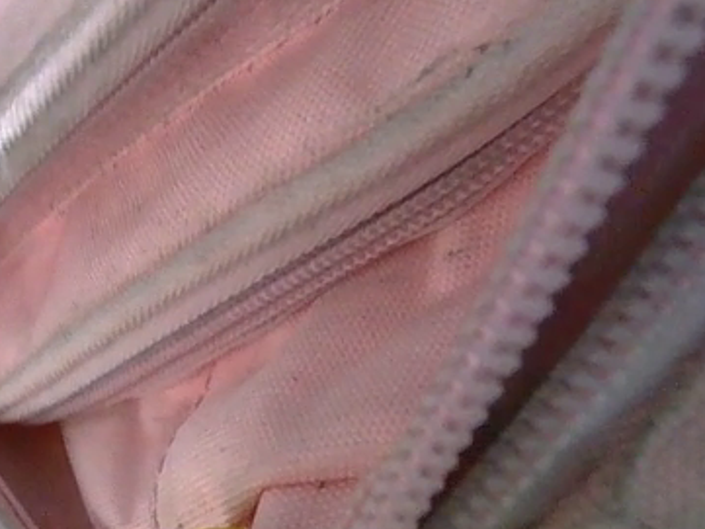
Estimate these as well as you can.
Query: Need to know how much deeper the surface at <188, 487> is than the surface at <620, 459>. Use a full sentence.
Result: Taking the surface at <620, 459> as the reference, the surface at <188, 487> is farther away by 0.023 m.
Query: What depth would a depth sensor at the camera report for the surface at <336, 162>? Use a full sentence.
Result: Along the camera's viewing axis, the surface at <336, 162> is 0.079 m out.
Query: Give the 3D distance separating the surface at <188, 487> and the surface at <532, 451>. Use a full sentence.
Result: Going straight from the surface at <188, 487> to the surface at <532, 451> covers 0.043 m.
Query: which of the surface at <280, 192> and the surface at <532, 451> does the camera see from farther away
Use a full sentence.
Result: Of the surface at <280, 192> and the surface at <532, 451>, the one farther from the camera is the surface at <280, 192>.
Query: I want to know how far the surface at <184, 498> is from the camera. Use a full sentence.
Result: The estimated depth of the surface at <184, 498> from the camera is 0.088 m.
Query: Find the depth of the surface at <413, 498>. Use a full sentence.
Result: The distance from the camera to the surface at <413, 498> is 0.061 m.
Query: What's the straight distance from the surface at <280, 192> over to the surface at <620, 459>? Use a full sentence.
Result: The Euclidean distance from the surface at <280, 192> to the surface at <620, 459> measures 0.042 m.
